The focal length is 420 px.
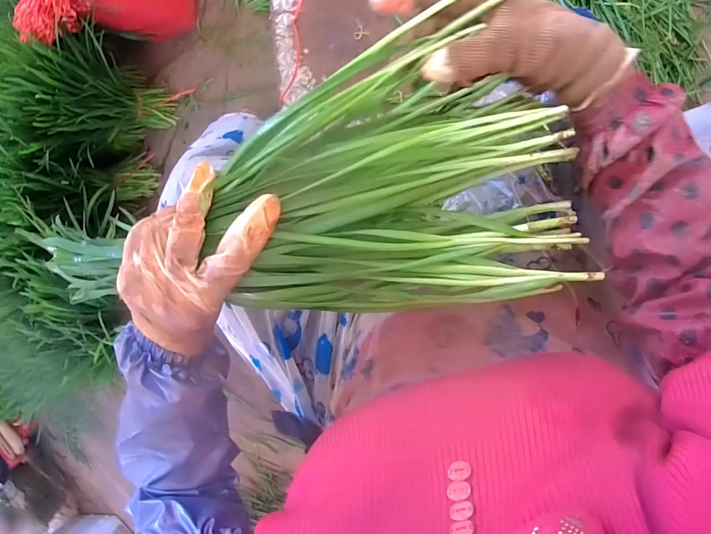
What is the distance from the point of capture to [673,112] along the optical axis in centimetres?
18.5

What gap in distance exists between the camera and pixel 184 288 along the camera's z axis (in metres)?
0.249

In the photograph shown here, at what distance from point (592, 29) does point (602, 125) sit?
6.4 centimetres

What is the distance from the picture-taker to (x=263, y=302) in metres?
0.274

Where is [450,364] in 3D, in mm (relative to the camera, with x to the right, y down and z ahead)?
(70, 75, 304)

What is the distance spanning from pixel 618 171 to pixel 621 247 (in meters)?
0.054

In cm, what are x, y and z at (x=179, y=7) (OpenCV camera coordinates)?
(-45.4, -59.8, 79.4)

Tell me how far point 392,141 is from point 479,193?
174mm

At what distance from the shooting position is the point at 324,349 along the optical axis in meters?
0.427

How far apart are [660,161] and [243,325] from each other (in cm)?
39.9

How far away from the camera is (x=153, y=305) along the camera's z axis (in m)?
0.251

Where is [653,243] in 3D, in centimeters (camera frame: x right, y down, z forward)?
(19.6, -0.9, 22.4)

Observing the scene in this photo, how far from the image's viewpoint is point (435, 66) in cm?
22.5

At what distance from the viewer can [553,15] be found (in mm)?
199

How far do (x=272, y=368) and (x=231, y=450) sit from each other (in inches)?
4.31

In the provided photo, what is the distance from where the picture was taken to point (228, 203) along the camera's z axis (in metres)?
0.254

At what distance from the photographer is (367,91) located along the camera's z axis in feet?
0.789
